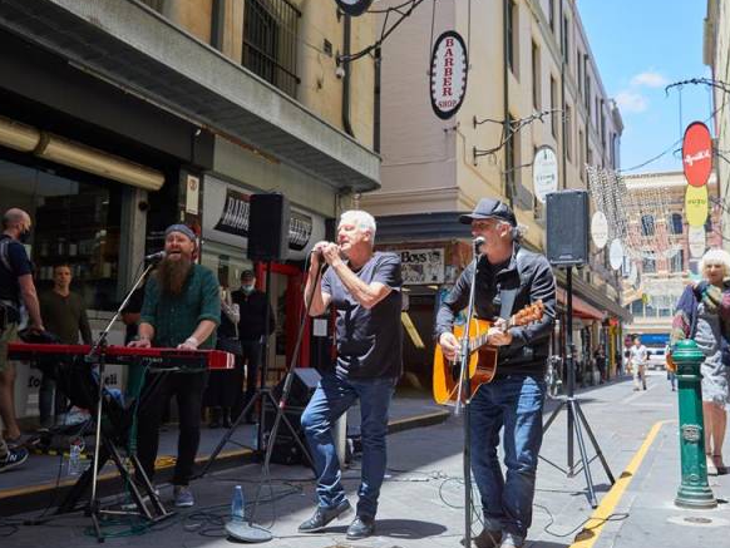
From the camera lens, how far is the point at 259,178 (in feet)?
35.7

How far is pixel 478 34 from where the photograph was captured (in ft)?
63.0

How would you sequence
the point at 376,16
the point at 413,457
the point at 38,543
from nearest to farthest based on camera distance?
the point at 38,543, the point at 413,457, the point at 376,16

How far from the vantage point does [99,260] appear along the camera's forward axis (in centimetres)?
903

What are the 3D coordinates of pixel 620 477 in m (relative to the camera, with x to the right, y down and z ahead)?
(2.32, 1.84, 6.68)

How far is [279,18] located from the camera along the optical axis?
1182cm

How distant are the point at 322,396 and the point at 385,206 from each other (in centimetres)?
1406

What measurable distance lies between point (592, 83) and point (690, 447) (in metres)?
37.4

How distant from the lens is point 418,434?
10.4m

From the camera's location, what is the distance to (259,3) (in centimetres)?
1123

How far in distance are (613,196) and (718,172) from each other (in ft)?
57.7

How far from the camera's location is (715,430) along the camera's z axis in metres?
6.46

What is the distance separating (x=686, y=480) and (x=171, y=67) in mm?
6275

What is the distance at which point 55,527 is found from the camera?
4.61 m

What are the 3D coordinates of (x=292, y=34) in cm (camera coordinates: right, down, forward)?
(-121, -400, 1217)

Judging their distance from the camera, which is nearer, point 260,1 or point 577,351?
point 260,1

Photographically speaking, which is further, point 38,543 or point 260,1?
point 260,1

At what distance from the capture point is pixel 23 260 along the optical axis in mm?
5953

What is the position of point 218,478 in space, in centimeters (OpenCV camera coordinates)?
(-130, 181, 651)

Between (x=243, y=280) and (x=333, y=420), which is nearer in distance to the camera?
(x=333, y=420)

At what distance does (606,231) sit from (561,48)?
952cm

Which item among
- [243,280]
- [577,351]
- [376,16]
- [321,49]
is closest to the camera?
[243,280]

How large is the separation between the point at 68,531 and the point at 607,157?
45.6m
